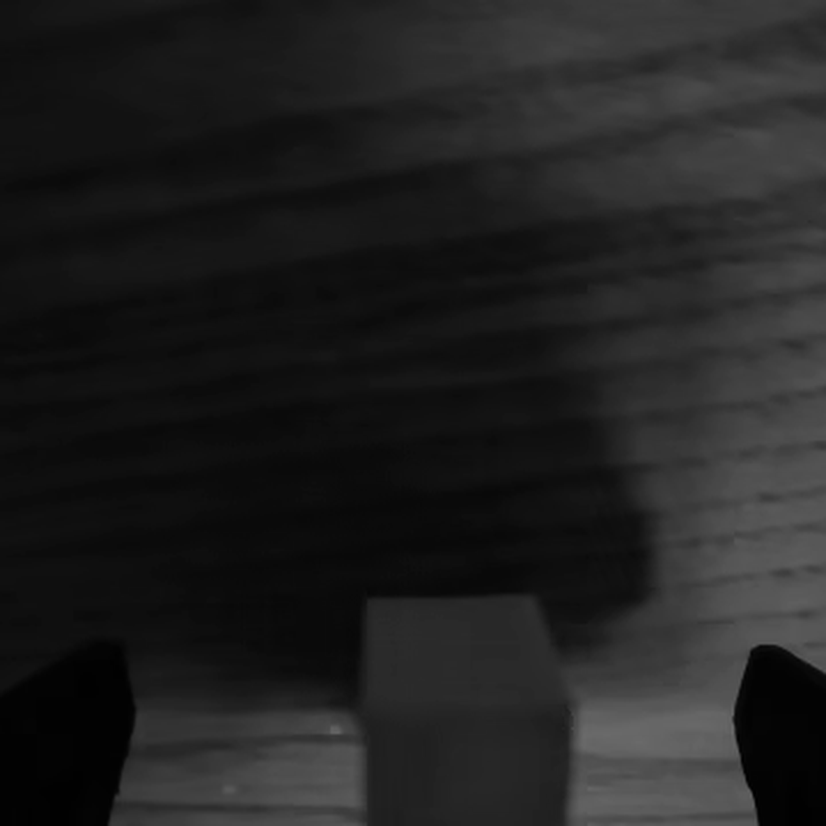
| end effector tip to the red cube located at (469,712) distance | 0.8 inches |
